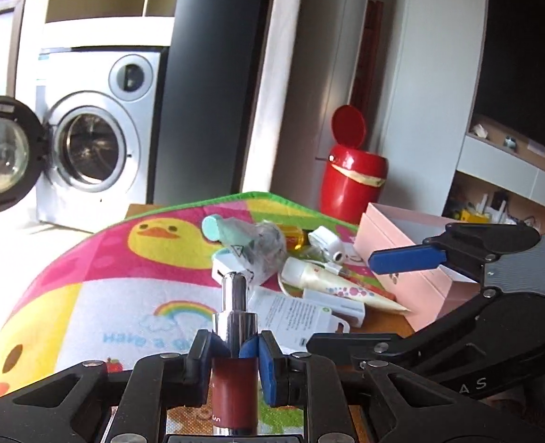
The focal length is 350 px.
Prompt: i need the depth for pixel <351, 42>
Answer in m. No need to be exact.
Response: around 1.40 metres

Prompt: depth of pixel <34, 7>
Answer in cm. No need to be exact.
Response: around 112 centimetres

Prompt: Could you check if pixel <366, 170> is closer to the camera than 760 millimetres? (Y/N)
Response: N

